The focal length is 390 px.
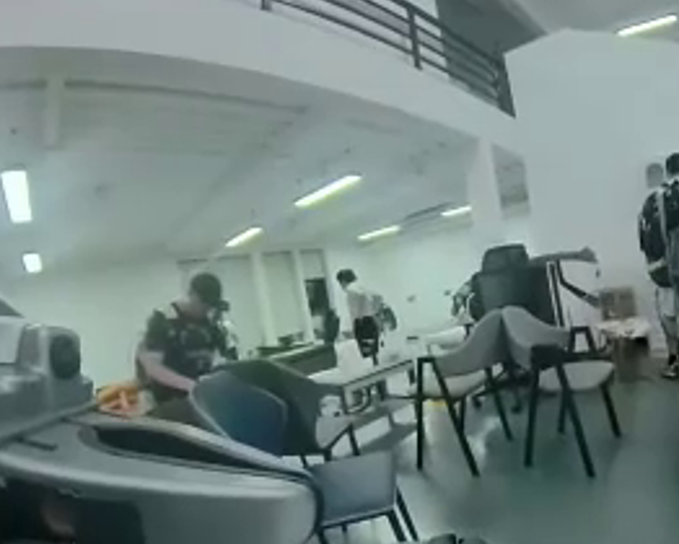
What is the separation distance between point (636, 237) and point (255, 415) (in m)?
3.86

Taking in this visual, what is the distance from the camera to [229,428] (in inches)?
46.38

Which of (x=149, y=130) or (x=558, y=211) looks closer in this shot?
(x=149, y=130)

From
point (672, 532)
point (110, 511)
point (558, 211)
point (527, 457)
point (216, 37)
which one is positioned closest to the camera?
point (110, 511)

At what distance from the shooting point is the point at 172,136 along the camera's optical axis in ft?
11.58

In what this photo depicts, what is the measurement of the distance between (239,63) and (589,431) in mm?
3029

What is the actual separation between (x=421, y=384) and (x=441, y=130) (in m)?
2.65

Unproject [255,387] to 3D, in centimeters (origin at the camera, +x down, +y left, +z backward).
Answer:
(39.1, 30.5, -137.0)

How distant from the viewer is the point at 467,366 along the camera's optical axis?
5.754 feet

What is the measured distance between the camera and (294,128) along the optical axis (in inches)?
148.47

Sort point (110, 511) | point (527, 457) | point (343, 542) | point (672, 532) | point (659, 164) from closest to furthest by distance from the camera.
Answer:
point (110, 511), point (672, 532), point (343, 542), point (527, 457), point (659, 164)

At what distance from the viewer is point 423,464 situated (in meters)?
2.00

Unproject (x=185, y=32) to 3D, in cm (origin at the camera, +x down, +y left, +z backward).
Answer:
(-136.3, 92.4, -220.1)

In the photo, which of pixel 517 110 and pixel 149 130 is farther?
pixel 517 110

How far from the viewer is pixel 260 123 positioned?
3617 millimetres

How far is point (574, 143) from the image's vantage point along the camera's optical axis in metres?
3.79

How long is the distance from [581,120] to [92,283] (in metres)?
7.01

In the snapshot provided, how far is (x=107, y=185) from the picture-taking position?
4145mm

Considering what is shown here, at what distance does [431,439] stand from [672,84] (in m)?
4.09

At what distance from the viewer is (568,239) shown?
384.5 centimetres

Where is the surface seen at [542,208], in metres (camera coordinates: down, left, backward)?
(-0.803, -2.260, -4.111)

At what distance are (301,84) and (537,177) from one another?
291.5 centimetres

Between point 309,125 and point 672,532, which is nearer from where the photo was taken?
point 672,532
